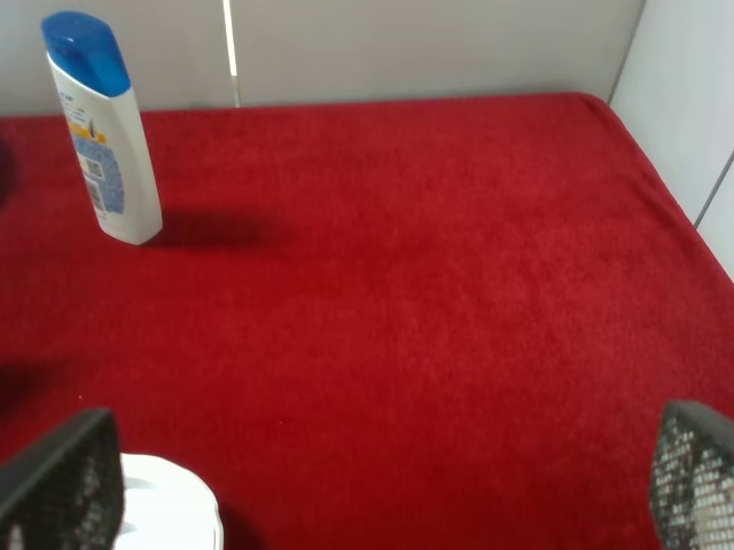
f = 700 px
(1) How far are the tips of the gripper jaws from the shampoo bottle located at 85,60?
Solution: The shampoo bottle located at 85,60 sits 371 mm from the gripper's fingertips.
